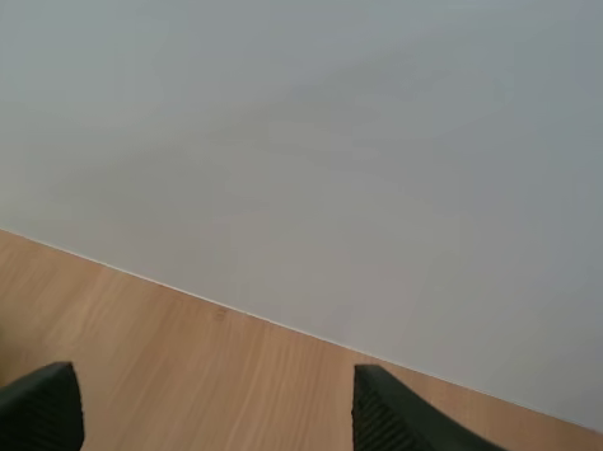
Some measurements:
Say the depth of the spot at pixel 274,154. 376 millimeters
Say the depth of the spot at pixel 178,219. 443 millimeters
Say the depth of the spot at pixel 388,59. 314 millimeters
